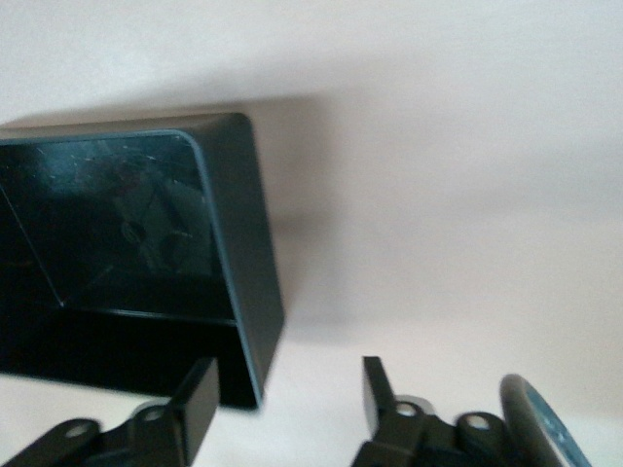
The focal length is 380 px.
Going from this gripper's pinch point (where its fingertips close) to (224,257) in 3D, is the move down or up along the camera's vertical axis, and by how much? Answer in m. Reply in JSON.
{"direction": "up", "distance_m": 0.047}

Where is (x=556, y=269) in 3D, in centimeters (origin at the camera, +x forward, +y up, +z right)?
(29.1, -2.7, 18.9)

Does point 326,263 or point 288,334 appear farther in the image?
point 288,334

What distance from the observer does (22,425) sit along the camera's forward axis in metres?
0.572

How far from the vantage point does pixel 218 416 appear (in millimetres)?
480

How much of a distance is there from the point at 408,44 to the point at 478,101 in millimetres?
60

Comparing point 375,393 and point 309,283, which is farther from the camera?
point 309,283

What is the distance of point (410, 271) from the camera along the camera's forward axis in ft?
1.063

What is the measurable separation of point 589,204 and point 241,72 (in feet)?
0.880

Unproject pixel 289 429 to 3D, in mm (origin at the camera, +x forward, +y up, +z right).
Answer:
(463, -241, -30)

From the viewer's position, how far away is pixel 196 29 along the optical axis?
0.894ft

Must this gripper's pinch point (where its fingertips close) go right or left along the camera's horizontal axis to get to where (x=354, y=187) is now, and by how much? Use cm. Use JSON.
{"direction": "right", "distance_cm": 4.3}

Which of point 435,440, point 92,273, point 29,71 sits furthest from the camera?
point 92,273

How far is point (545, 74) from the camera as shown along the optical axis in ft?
0.770

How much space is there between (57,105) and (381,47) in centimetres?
27.8

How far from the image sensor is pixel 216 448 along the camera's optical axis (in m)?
0.515

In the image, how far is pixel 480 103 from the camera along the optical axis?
0.823 ft

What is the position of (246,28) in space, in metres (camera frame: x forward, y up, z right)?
(0.265, 0.146, -0.048)

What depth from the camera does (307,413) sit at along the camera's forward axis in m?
0.443

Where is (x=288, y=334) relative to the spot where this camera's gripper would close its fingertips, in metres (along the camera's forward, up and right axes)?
(0.227, -0.043, -0.015)

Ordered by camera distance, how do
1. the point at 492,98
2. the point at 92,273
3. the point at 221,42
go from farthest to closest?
the point at 92,273 > the point at 221,42 > the point at 492,98

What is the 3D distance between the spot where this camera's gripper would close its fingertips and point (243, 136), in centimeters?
17.2

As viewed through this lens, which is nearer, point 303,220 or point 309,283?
point 303,220

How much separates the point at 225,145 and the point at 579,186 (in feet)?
0.795

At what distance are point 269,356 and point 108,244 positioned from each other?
0.199 m

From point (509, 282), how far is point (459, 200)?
0.276ft

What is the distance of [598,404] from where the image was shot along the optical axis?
13.38 inches
